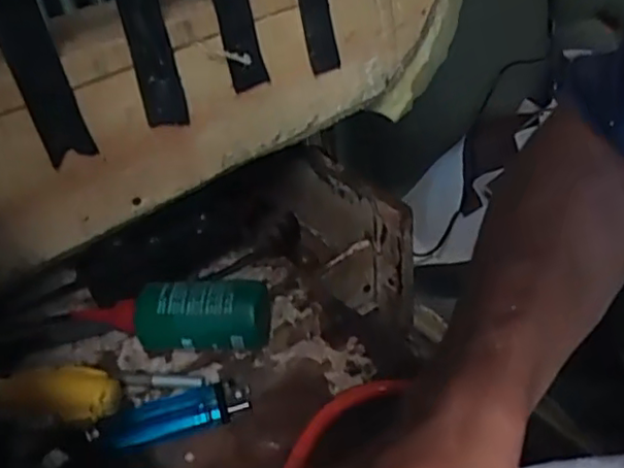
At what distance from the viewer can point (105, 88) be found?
1.404 ft

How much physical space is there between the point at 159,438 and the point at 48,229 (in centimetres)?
16.4

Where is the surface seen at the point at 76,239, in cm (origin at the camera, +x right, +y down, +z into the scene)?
(-15.7, 0.4, 45.0)

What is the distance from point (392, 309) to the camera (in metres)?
0.598

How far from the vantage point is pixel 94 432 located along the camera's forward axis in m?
0.361

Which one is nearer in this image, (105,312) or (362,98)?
(105,312)

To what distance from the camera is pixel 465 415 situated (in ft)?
0.752

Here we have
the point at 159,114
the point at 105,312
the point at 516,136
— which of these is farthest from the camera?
the point at 516,136

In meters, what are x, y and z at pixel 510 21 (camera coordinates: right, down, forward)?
(0.362, -0.389, 1.203)

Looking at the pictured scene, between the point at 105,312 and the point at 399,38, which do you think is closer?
the point at 105,312

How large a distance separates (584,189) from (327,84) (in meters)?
0.279

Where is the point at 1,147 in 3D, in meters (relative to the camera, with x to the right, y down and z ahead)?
(-0.185, -0.051, 0.402)

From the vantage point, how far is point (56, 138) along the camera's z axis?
419 millimetres

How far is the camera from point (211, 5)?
1.489ft

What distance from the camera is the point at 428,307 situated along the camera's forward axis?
2.800ft

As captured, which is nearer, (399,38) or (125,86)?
(125,86)

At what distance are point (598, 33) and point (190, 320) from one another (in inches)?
36.00

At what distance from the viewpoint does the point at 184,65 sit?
0.456 metres

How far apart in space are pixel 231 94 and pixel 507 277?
285mm

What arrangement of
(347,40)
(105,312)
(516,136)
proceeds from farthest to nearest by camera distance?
(516,136) > (347,40) > (105,312)

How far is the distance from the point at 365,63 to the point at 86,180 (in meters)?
0.255

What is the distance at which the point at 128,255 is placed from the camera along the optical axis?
1.514 feet

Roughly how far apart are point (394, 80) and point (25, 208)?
333mm
